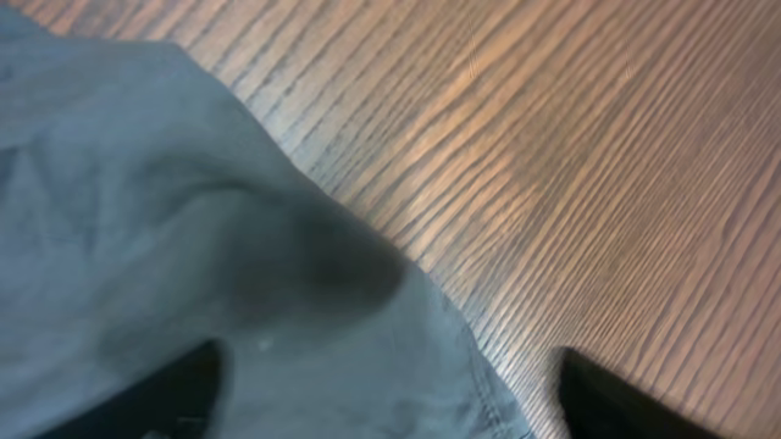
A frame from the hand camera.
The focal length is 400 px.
<question>left or right of the gripper, the grey cloth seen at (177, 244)?</question>
<answer>left</answer>
<question>Along the approach axis, how far is the grey cloth ahead of the jaws in centimeters? No need to be exact. Just the number.</question>
<answer>7</answer>
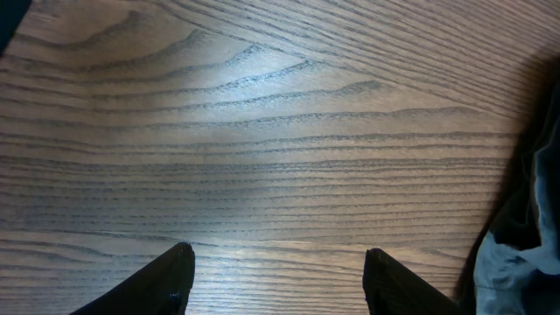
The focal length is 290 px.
<question>left or right of the gripper, the grey cloth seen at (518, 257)?</question>
<answer>right</answer>
<question>Along the approach axis, how far is the grey cloth ahead of the jaws in centimeters? No need to be exact. Just the number.</question>
<answer>12</answer>
